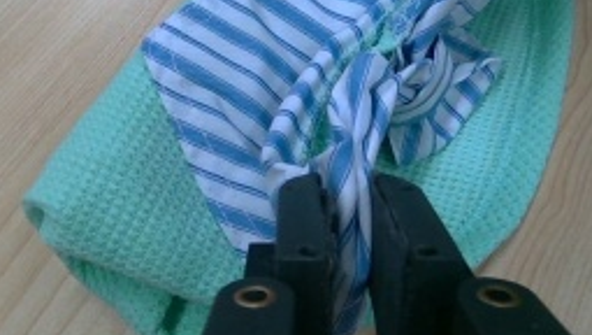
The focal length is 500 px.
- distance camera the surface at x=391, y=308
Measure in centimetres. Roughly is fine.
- 8 centimetres
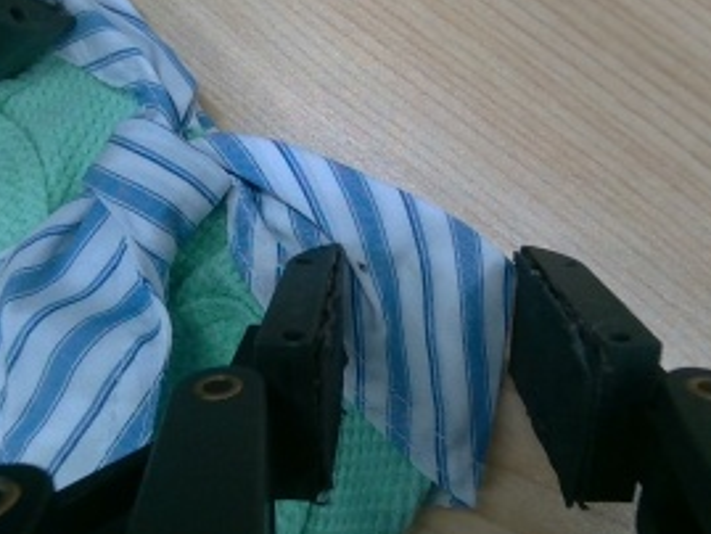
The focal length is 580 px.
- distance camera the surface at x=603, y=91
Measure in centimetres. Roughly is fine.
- 11 centimetres
